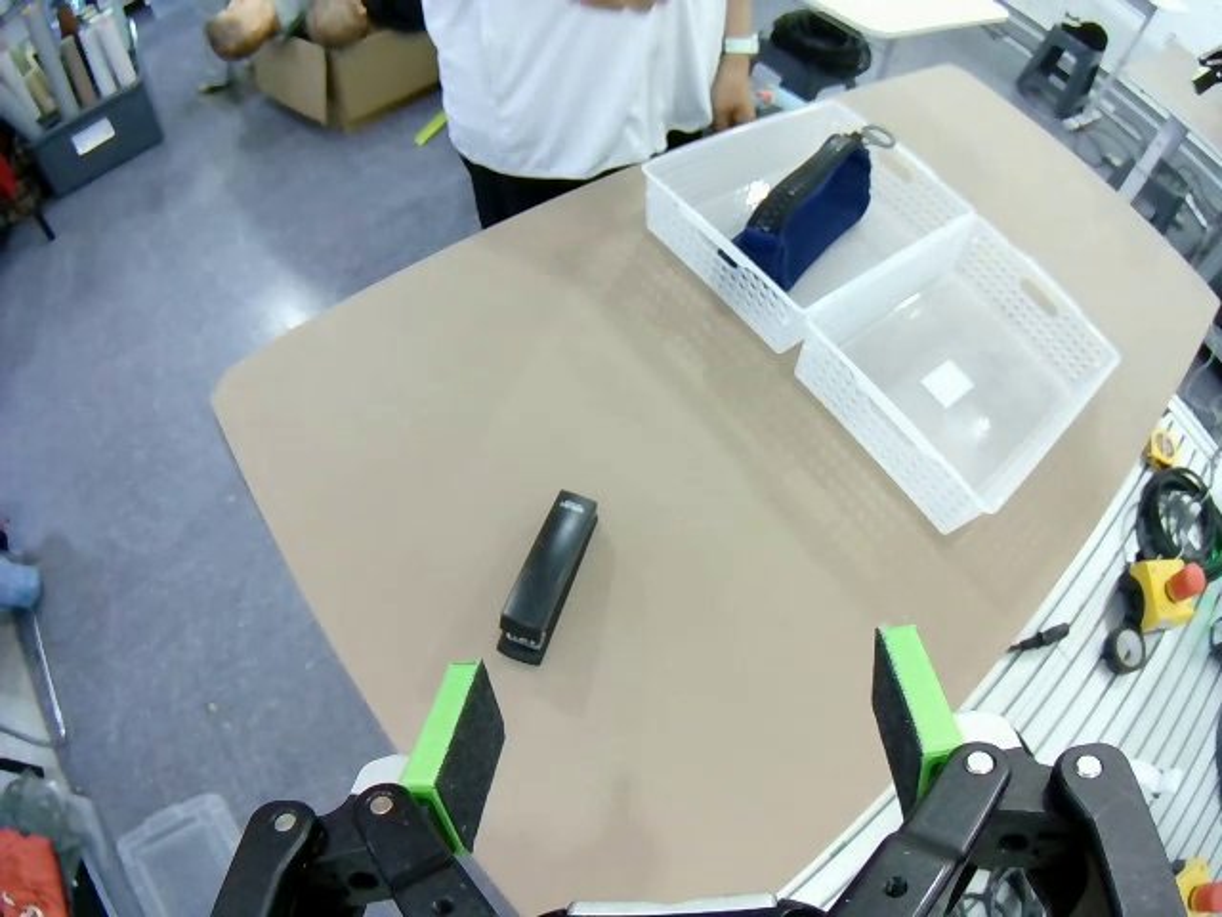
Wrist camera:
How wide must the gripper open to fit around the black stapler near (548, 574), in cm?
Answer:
The black stapler near (548, 574): about 3.5 cm.
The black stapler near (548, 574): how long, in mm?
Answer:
Approximately 122 mm.
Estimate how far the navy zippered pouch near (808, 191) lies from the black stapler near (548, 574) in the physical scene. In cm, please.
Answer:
It's about 40.5 cm.
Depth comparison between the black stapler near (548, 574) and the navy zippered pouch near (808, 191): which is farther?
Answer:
The navy zippered pouch is further away.
